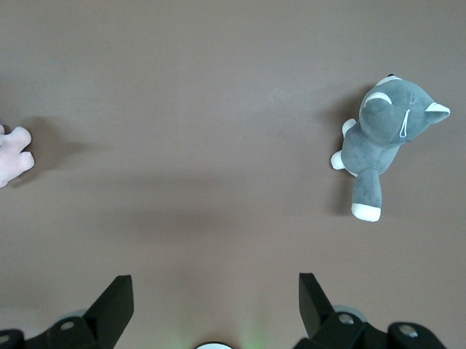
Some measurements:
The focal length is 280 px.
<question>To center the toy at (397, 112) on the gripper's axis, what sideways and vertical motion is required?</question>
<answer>It's 28.0 centimetres to the right and 12.9 centimetres up.</answer>
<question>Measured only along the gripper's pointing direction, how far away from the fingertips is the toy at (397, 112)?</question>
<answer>Estimated 30.9 centimetres.</answer>
